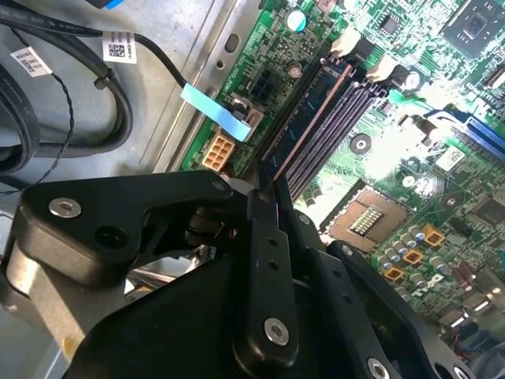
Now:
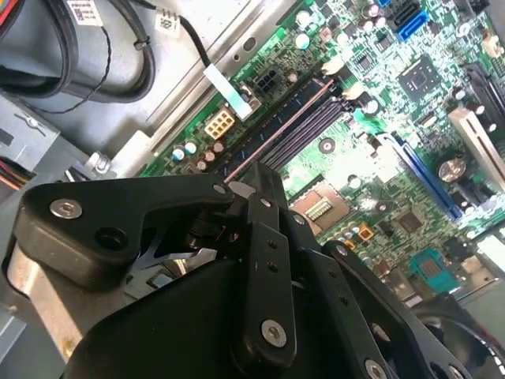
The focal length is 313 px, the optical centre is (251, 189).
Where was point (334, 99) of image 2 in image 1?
[356, 84]
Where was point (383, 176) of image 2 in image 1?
[445, 163]
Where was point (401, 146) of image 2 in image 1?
[463, 123]
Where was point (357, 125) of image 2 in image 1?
[396, 109]
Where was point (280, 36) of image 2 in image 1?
[267, 23]
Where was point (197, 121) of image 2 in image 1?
[194, 153]
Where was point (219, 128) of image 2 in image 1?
[219, 157]
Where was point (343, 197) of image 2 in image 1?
[396, 200]
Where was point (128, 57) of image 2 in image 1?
[98, 98]
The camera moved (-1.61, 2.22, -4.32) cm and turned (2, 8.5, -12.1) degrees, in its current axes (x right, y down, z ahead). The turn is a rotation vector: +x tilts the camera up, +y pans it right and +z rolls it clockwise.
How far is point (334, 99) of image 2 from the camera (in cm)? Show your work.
Same point in image 1: (356, 84)
Lens distortion: small
With the camera's turn undone = (356, 84) rotated by (-2, -8.5, 12.1) degrees = (323, 118)
Disparity in y = 118 - 99 = 19 px
Pixels from centre = 118 - 189 = -71 px
Depth = (focal length · move down - pixels from centre · move ahead) / disparity = (313 · 2.22 - (-71) · (-4.32)) / 19 = (694.86 - 306.72) / 19 = 388.14 / 19 = 20.4 cm
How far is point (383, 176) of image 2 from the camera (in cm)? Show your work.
Same point in image 1: (445, 163)
Lens distortion: small
With the camera's turn undone = (445, 163) rotated by (-2, -8.5, 12.1) degrees = (386, 209)
Disparity in y = 209 - 176 = 33 px
Pixels from centre = 209 - 189 = 20 px
Depth = (focal length · move down - pixels from centre · move ahead) / disparity = (313 · 2.22 - 20 · (-4.32)) / 33 = (694.86 - (-86.4)) / 33 = 781.26 / 33 = 23.7 cm
